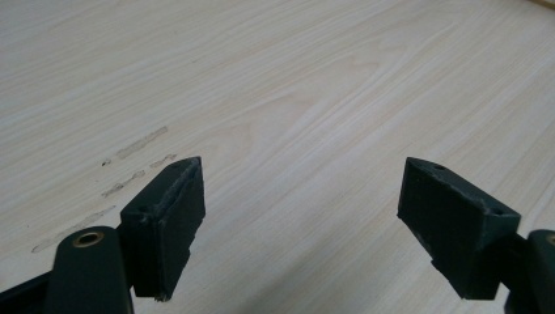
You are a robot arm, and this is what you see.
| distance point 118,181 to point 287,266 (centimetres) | 12.4 |
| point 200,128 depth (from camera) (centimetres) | 21.3 |
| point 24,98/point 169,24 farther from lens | point 169,24 |
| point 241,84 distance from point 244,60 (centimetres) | 3.1 |
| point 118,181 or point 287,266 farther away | point 118,181 |
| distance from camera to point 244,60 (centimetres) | 25.8 |
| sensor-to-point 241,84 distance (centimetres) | 24.0 |
